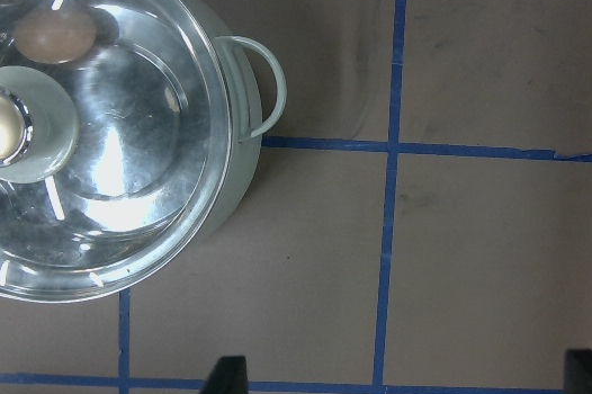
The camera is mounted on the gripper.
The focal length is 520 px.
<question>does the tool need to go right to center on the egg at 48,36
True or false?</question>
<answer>false</answer>
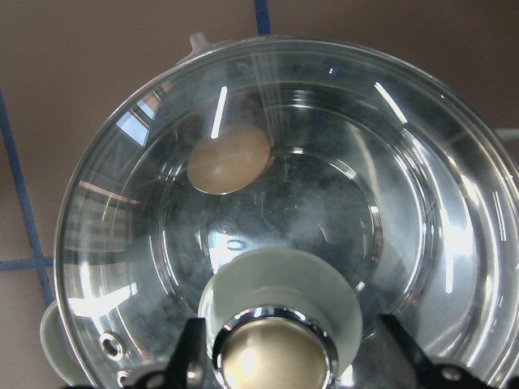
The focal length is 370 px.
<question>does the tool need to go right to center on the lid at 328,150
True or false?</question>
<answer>true</answer>
